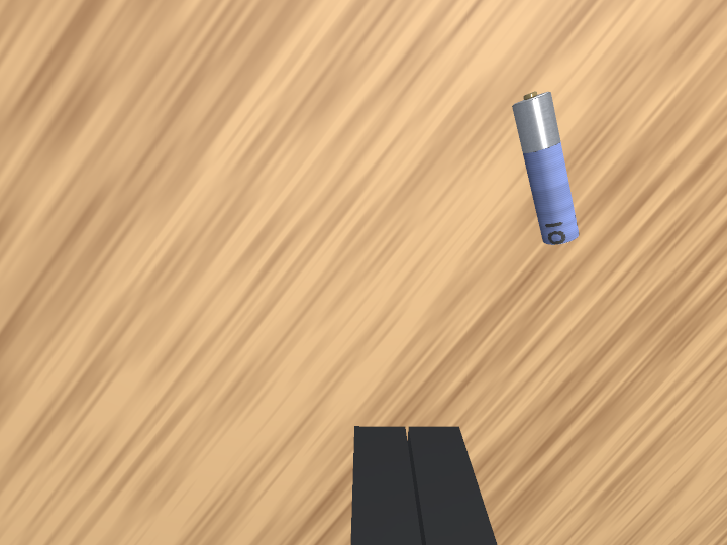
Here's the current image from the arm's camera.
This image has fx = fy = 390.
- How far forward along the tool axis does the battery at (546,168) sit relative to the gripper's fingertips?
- 4.6 centimetres
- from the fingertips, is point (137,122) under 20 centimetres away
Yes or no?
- yes
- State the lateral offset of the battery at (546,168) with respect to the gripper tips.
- right by 4.3 centimetres
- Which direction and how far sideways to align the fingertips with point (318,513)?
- left by 2.6 centimetres
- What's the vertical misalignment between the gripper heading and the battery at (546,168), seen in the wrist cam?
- up by 6.4 centimetres
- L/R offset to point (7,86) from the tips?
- left by 9.6 centimetres
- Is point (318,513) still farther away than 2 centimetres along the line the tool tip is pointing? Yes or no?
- yes
